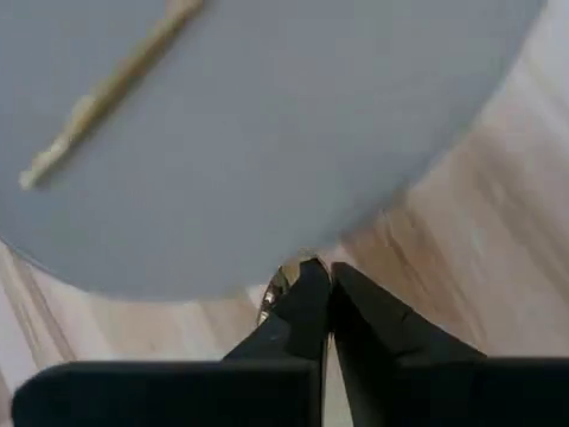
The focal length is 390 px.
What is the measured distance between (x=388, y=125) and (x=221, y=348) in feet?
0.373

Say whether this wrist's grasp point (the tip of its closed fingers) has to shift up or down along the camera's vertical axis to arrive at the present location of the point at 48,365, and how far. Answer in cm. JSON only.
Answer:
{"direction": "down", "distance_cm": 6.6}

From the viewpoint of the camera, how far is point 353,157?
139 millimetres

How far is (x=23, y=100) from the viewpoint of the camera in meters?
0.219

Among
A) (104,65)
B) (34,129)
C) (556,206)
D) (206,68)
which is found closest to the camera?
(556,206)

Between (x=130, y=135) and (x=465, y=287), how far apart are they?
6.20 inches

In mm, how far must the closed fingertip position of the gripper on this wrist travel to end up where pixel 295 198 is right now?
48

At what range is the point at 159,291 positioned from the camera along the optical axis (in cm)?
18.0

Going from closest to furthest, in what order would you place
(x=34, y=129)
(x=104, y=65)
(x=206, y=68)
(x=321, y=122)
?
(x=321, y=122)
(x=206, y=68)
(x=104, y=65)
(x=34, y=129)

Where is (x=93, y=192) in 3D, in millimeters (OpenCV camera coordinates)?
(-97, -11, 197)

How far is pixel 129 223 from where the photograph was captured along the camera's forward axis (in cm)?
18.7

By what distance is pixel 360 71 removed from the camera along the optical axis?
13.8 centimetres

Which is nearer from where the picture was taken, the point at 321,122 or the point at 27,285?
the point at 321,122

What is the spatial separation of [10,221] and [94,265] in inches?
2.89

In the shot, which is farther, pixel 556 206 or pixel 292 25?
pixel 292 25

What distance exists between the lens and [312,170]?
14.7 centimetres

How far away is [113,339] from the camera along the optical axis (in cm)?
19.3

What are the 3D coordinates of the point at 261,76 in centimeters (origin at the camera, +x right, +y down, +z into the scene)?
(-0.9, -5.5, 15.5)

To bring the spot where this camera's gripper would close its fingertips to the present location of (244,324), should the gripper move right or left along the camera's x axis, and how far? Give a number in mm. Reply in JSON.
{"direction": "left", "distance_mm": 30}

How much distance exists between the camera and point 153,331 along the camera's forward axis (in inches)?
7.17

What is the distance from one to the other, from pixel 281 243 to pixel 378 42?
8.2cm

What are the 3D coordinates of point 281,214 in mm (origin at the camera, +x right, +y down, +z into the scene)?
(-1, 0, 152)

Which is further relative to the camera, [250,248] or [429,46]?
[250,248]

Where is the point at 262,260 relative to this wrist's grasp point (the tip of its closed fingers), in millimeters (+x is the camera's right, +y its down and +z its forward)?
(-22, 0, 48)

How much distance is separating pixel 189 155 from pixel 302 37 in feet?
0.225

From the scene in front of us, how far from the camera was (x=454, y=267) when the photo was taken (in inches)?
4.96

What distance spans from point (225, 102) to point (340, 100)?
0.164ft
